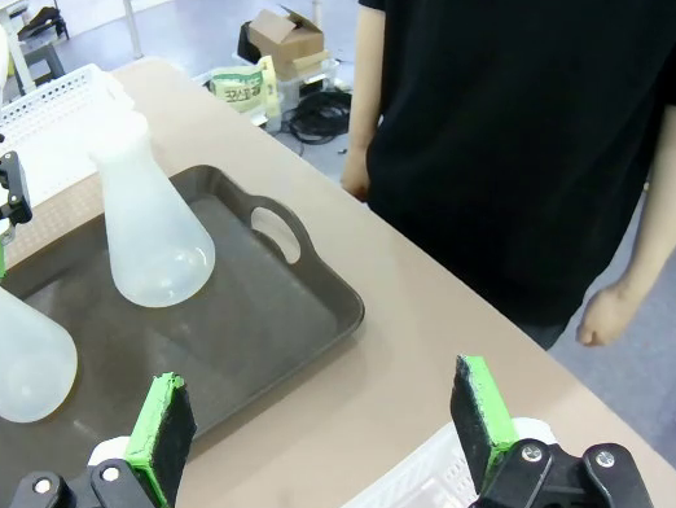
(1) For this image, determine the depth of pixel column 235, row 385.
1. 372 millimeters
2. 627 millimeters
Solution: 1
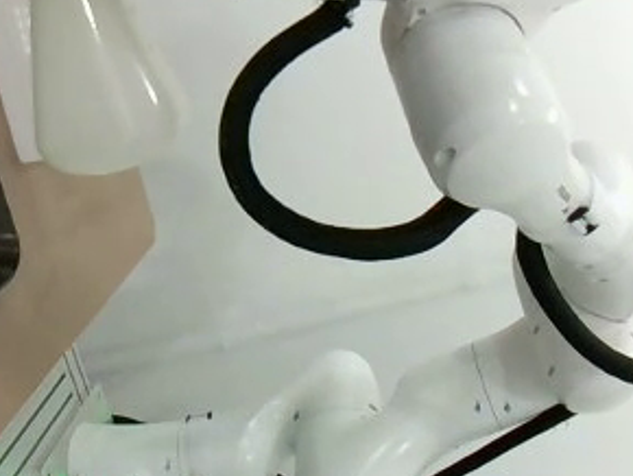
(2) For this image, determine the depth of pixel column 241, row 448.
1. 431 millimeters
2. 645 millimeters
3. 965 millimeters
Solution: 3
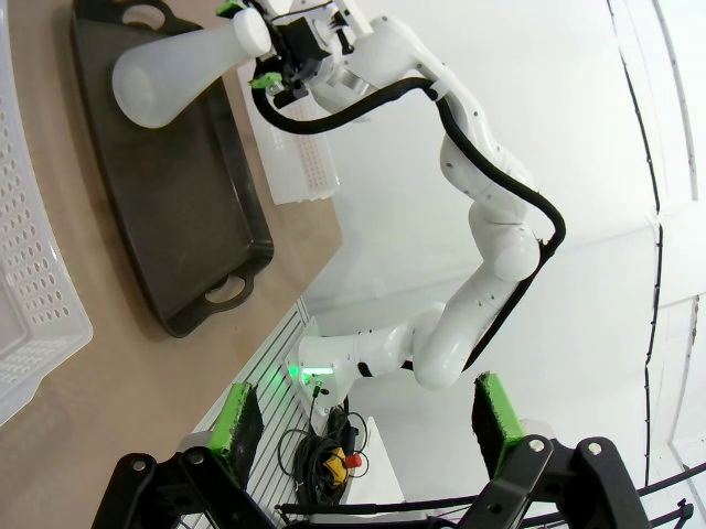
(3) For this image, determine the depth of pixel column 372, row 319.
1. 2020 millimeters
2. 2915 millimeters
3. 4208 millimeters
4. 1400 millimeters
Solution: 1
